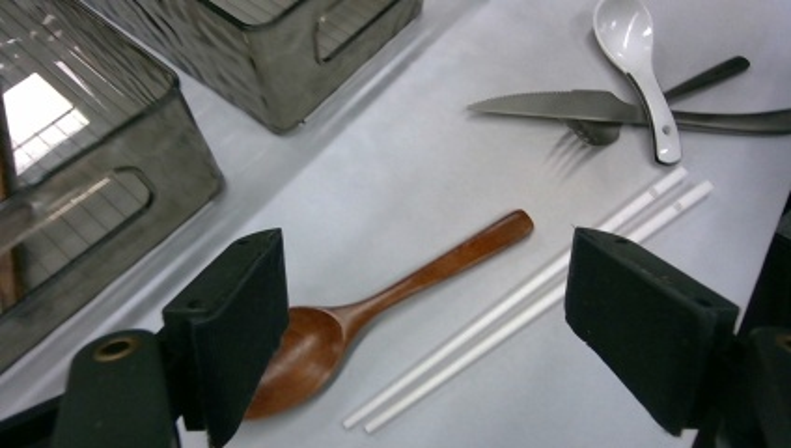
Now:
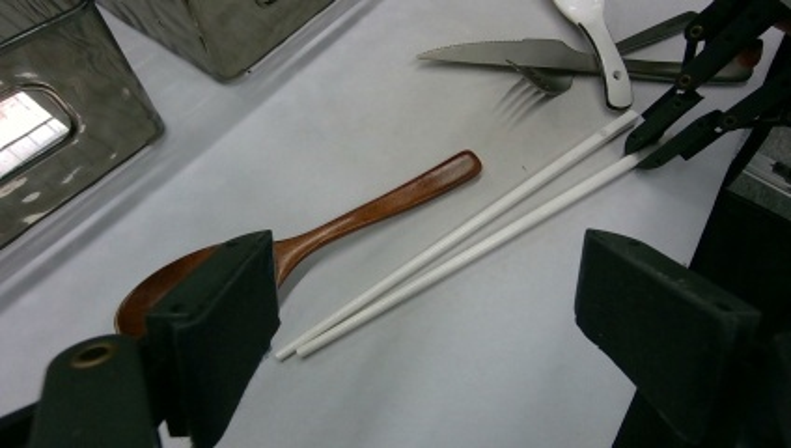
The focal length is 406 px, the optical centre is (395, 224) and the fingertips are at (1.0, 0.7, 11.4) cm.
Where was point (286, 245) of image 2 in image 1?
[350, 310]
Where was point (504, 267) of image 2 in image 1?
[554, 330]
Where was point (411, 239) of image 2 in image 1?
[467, 302]
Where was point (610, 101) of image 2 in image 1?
[659, 157]
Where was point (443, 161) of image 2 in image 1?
[495, 220]
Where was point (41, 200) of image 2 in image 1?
[118, 262]
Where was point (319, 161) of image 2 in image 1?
[375, 218]
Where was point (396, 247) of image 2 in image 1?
[453, 309]
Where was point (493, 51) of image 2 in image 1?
[541, 103]
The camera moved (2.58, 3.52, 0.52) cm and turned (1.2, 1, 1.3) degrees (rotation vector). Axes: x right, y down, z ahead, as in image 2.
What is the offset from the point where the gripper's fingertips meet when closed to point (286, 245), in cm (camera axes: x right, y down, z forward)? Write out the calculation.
In image 1: (350, 310)
Lens distortion: small
Without the rotation = (350, 310) rotated by (-1.2, -1, -1.3) degrees = (345, 320)
Shift in y = 320 - 245 = 75 px
Pixels from centre = 320 - 224 = 96 px
Depth = (focal length * move down - pixels from centre * move ahead) / shift = (406 * 3.52 - 96 * 0.52) / 75 = (1429.12 - 49.92) / 75 = 1379.2 / 75 = 18.4 cm
Right of the camera = (x - centre x) * depth / focal length = (286 - 395) * 18.4 / 406 = -4.9 cm
Down from the camera = (y - centre y) * depth / focal length = (245 - 224) * 18.4 / 406 = 1.0 cm
Offset = (right, down, depth) - fingertips = (-4.9, 1.0, 18.4) - (1.0, 0.7, 11.4) = (-5.9, 0.3, 7.0) cm
Between the fingers? no
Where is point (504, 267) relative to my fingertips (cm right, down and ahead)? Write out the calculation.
In image 1: (554, 330)
Lens distortion: small
Without the rotation = (554, 330) rotated by (-1.2, -1, -1.3) degrees = (549, 335)
Shift in y = 335 - 267 = 68 px
Pixels from centre = 335 - 224 = 111 px
Depth = (focal length * move down - pixels from centre * move ahead) / shift = (406 * 3.52 - 111 * 0.52) / 68 = (1429.12 - 57.72) / 68 = 1371.4 / 68 = 20.2 cm
Right of the camera = (x - centre x) * depth / focal length = (504 - 395) * 20.2 / 406 = 5.4 cm
Down from the camera = (y - centre y) * depth / focal length = (267 - 224) * 20.2 / 406 = 2.1 cm
Offset = (right, down, depth) - fingertips = (5.4, 2.1, 20.2) - (1.0, 0.7, 11.4) = (4.4, 1.4, 8.8) cm
Between the fingers? no
